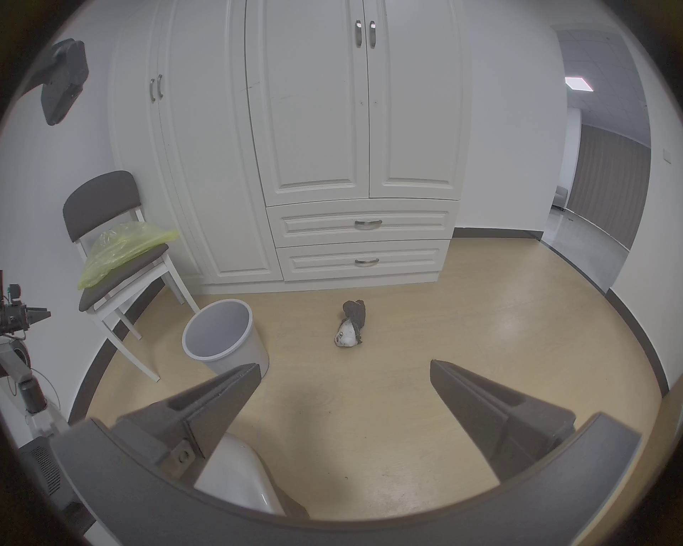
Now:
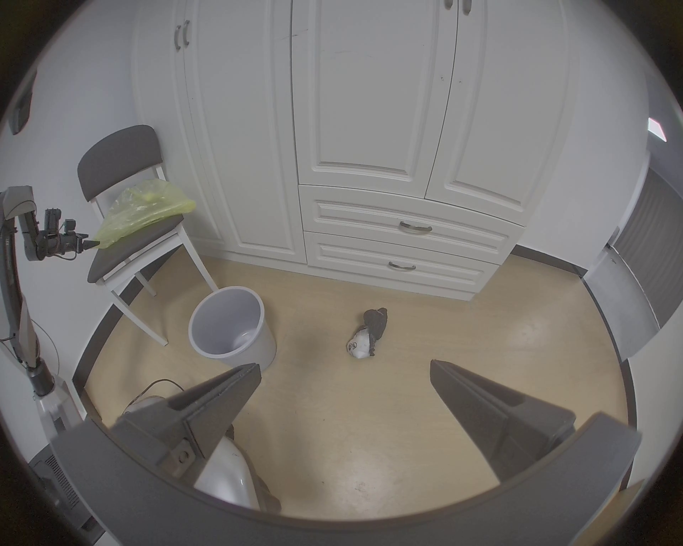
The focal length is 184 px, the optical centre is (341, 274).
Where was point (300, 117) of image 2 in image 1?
[261, 151]
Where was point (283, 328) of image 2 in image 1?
[272, 340]
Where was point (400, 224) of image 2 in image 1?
[355, 223]
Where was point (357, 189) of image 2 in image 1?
[314, 202]
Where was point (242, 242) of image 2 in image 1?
[220, 271]
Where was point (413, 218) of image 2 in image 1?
[364, 216]
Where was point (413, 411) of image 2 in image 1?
[414, 382]
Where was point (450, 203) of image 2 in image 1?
[390, 197]
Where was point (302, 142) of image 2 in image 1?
[265, 171]
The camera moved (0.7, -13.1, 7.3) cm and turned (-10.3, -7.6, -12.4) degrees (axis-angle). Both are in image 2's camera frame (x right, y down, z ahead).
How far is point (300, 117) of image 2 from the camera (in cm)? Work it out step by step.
In image 1: (261, 151)
Lens distortion: too large to triangulate
Depth by eye ≈ 40.0 cm
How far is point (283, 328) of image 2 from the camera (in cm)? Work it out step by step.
In image 1: (272, 340)
Lens distortion: small
Without the rotation = (272, 340) rotated by (10.3, 7.6, 12.4) degrees = (293, 291)
Parallax in y = 291 - 328 = -37 px
Pixels from centre = 291 - 274 = 17 px
Depth = (focal length · move down - pixels from centre · move ahead) / parallax = (184 · (-13.1) - 17 · 7.3) / (-37) = (-2410.4 - 124.1) / (-37) = -2534.5 / (-37) = 68.5 cm
